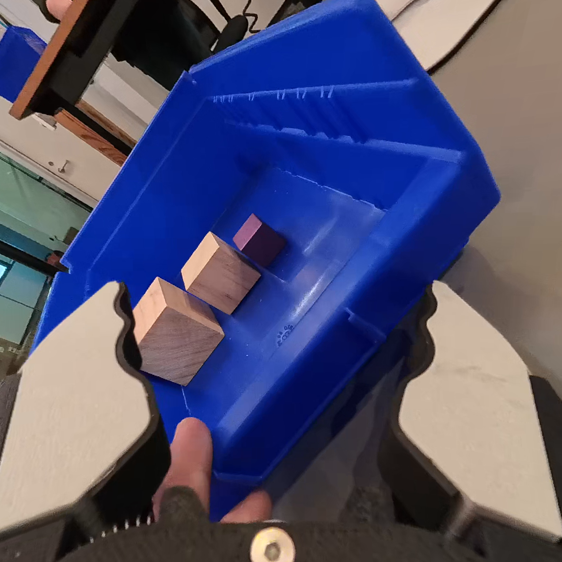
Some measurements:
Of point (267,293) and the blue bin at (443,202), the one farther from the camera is point (267,293).
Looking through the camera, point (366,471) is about 14 centimeters away.
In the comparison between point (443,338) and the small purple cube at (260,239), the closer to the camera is point (443,338).
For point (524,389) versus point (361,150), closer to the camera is point (524,389).
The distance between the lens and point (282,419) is 13 centimeters.
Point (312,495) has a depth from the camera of 15 centimeters.
